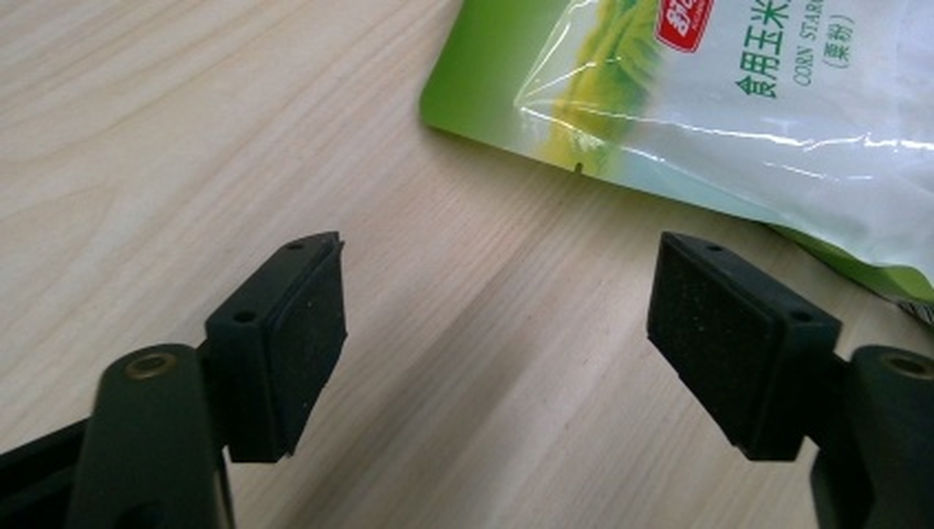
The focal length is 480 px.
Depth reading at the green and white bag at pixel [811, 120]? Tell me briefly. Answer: Looks like 137 millimetres.
